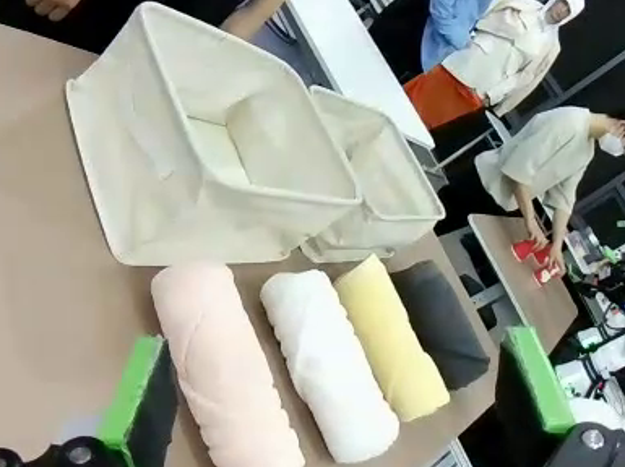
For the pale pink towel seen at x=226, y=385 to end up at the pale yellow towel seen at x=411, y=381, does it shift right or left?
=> right
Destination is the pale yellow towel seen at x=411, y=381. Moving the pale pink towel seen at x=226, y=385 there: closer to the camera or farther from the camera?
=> farther
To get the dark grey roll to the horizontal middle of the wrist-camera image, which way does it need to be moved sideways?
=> left
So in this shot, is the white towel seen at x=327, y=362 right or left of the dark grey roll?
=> left
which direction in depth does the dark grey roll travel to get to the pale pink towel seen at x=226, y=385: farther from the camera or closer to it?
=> closer
